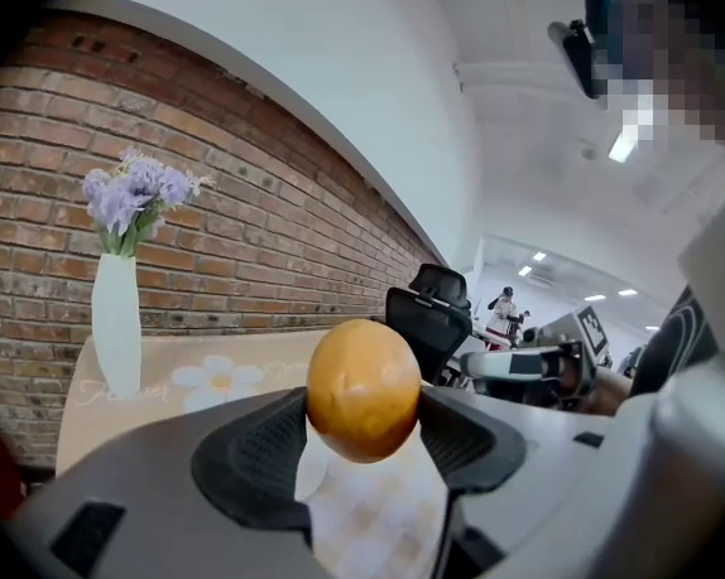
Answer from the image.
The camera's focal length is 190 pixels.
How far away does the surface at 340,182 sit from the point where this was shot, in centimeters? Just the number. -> 76.0
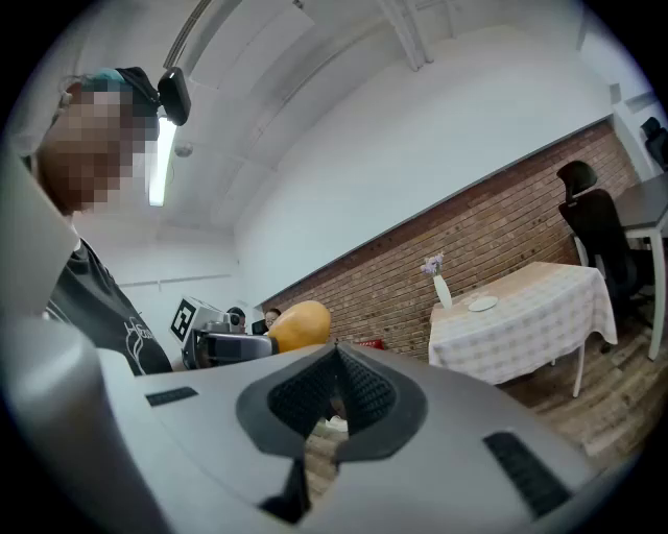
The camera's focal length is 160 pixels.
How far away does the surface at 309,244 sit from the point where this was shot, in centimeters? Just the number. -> 176.0
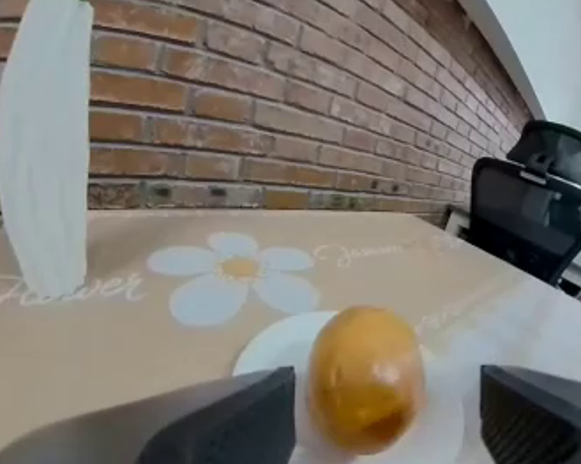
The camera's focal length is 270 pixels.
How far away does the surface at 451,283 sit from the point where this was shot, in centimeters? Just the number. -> 34.0
